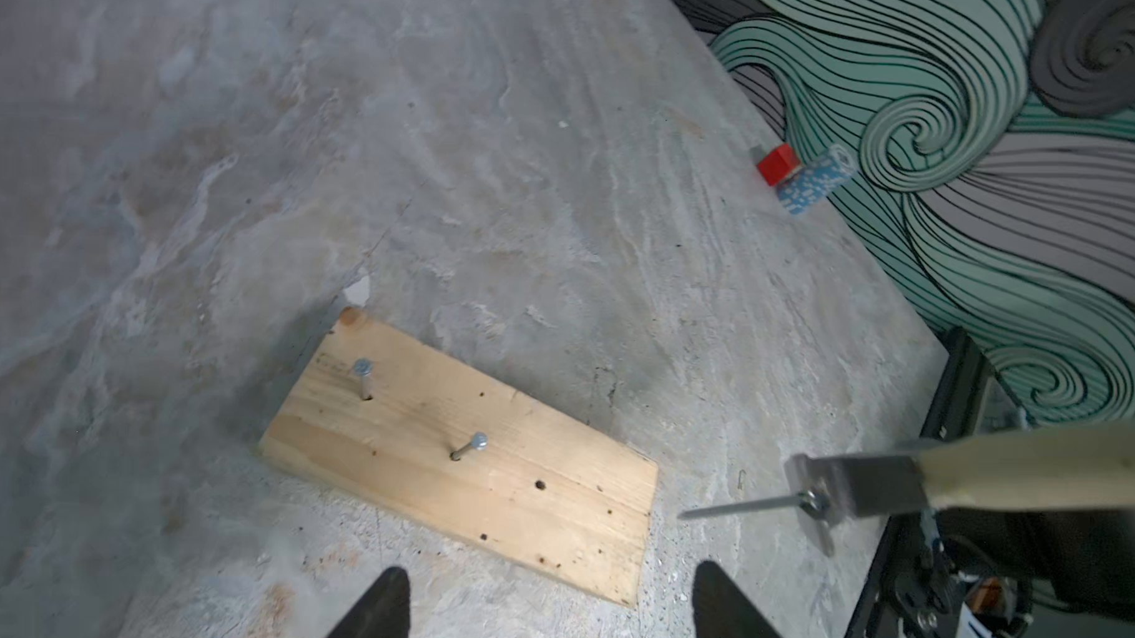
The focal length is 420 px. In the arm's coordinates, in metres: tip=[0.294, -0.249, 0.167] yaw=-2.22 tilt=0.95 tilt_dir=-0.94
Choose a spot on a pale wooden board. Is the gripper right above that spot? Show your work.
Pale wooden board: at (378, 447)
Where the gripper would land: (443, 558)
Error right in the image: about -0.042 m
Error up in the image: about 0.047 m
Image right, in the arm's axes = (cos(yaw), sin(yaw)) = (cos(-2.22), sin(-2.22)) = (-0.605, -0.797)
Image up, in the arm's axes = (-sin(yaw), cos(yaw)) = (0.797, -0.605)
Move = error right * image right + error up * image up = -0.042 * (-0.605, -0.797) + 0.047 * (0.797, -0.605) = (0.063, 0.005) m
Goal = tip + move = (0.294, -0.249) + (0.063, 0.005) = (0.357, -0.244) m
Length of the move = sqrt(0.063^2 + 0.005^2) = 0.063 m
Lined up (within 0.02 m)? 0.063 >= 0.02, so no
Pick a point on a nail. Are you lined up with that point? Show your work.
Nail: at (477, 444)
Where the gripper would land: (443, 558)
Error right in the image: about 0.000 m
Error up in the image: about 0.044 m
Image right, in the arm's axes = (cos(yaw), sin(yaw)) = (cos(-2.22), sin(-2.22)) = (-0.605, -0.797)
Image up, in the arm's axes = (-sin(yaw), cos(yaw)) = (0.797, -0.605)
Move = error right * image right + error up * image up = 0.000 * (-0.605, -0.797) + 0.044 * (0.797, -0.605) = (0.035, -0.027) m
Goal = tip + move = (0.294, -0.249) + (0.035, -0.027) = (0.329, -0.276) m
Length of the move = sqrt(0.035^2 + (-0.027)^2) = 0.044 m
Lined up (within 0.02 m)? 0.044 >= 0.02, so no
